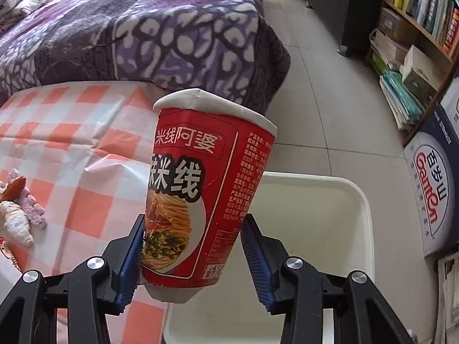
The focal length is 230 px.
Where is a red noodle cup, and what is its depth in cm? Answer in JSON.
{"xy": [204, 189], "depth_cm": 8.7}
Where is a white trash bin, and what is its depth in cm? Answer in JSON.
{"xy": [337, 255], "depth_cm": 26.4}
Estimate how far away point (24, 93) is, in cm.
46.2
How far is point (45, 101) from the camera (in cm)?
40.3
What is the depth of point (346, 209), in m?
0.245
